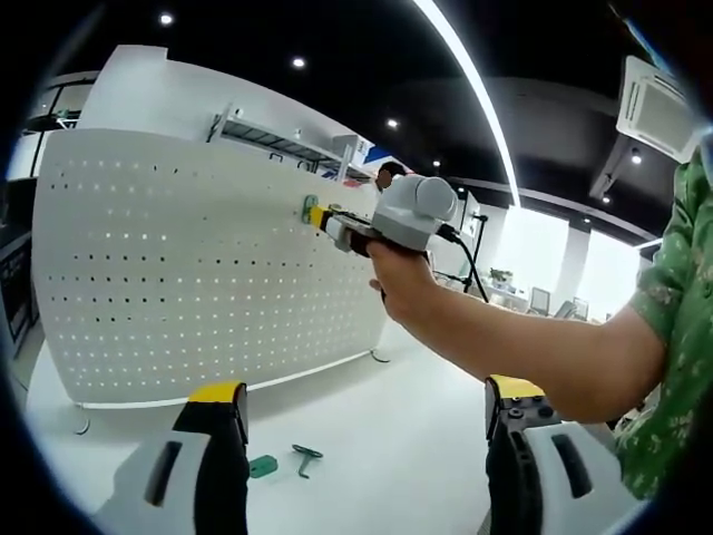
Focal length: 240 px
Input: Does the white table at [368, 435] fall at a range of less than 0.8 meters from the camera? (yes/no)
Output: Yes
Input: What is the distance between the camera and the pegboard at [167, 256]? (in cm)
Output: 21
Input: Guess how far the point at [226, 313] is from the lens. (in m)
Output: 0.29
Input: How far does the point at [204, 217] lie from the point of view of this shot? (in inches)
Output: 9
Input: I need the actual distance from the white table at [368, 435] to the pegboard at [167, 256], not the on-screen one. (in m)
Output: 0.39
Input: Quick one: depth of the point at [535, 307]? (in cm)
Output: 290
